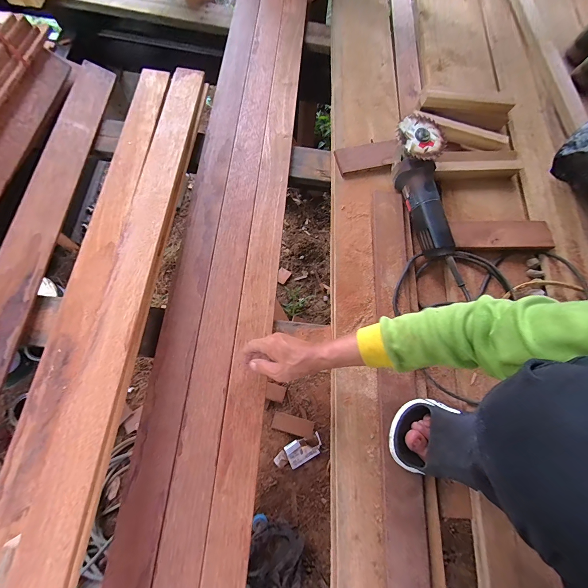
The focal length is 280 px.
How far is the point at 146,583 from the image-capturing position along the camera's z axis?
1.288 ft

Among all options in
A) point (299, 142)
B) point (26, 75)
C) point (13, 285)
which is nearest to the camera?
point (13, 285)

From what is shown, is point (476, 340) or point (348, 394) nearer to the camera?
point (476, 340)

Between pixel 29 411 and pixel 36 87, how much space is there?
0.636 metres

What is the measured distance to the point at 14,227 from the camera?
497 mm

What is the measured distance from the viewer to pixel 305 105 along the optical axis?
50.51 inches

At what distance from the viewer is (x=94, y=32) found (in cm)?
85.7

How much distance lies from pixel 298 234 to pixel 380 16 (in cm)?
87.1

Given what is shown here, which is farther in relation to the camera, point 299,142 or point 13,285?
point 299,142

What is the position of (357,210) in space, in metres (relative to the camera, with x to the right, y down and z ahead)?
(0.135, -0.177, 0.593)

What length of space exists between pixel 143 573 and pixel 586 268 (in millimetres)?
918

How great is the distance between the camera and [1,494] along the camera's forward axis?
40.4 centimetres

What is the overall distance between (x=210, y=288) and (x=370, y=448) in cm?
39.3

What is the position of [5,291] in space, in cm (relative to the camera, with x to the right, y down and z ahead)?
(-48.0, -0.5, 46.3)

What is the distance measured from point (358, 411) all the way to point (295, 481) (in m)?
0.855

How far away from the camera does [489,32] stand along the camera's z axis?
0.838 m

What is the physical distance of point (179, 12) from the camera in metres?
0.795

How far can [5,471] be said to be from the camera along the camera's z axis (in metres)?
0.411

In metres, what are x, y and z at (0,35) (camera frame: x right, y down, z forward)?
(-0.545, -0.481, 0.516)

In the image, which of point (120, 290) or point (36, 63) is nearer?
point (120, 290)

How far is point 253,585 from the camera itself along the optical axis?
0.983 meters

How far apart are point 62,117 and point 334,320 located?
0.712 meters

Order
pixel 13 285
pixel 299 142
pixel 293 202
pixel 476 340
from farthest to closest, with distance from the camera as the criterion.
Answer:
pixel 293 202
pixel 299 142
pixel 13 285
pixel 476 340
